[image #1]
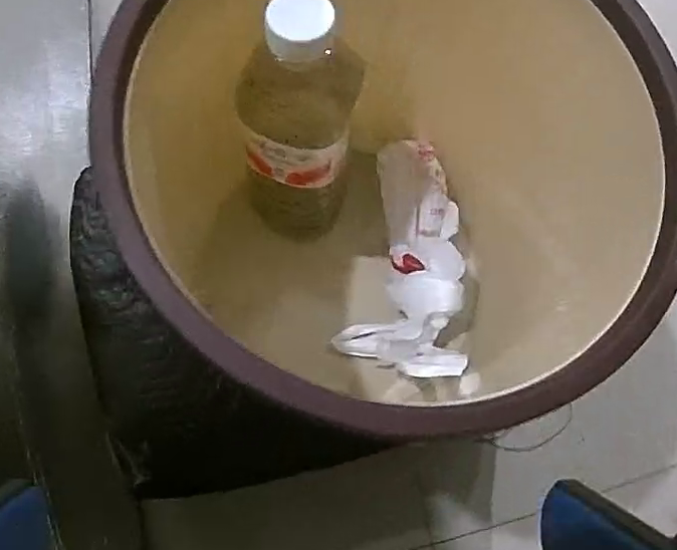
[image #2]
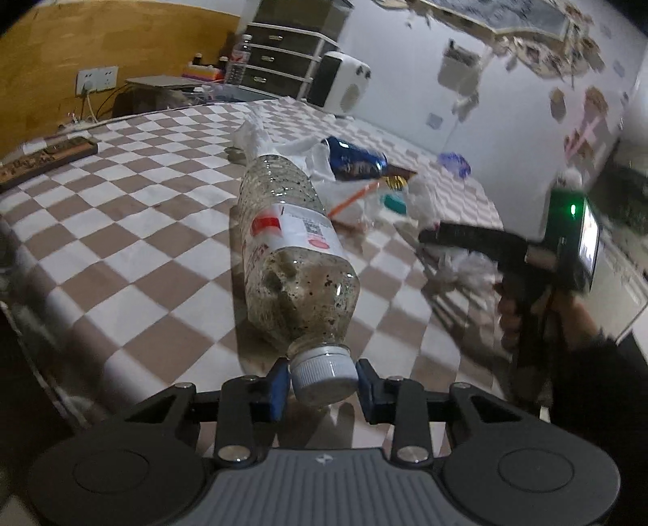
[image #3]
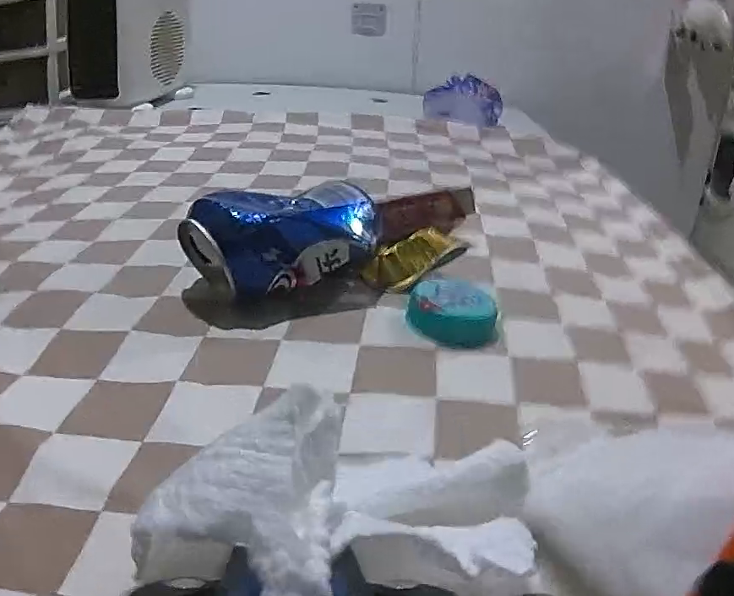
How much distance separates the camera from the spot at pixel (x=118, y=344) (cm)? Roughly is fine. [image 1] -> Approx. 51 cm.
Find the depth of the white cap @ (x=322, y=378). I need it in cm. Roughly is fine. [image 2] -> Approx. 11 cm.
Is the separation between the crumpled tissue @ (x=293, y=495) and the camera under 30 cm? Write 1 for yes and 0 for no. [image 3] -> 1
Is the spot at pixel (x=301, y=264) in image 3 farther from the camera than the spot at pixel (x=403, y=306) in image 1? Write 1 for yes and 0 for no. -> 0
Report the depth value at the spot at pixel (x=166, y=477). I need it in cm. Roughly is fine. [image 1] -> Approx. 49 cm.
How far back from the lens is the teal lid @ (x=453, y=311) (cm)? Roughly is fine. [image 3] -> Approx. 32 cm.
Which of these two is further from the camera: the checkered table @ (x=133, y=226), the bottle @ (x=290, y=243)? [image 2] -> The checkered table.
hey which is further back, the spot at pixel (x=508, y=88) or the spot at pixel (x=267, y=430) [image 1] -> The spot at pixel (x=267, y=430).
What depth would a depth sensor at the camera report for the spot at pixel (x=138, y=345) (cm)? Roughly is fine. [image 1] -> Approx. 50 cm.
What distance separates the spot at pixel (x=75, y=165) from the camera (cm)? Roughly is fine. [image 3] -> Approx. 56 cm.
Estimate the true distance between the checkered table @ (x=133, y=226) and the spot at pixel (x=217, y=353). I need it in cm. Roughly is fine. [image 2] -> Approx. 15 cm.
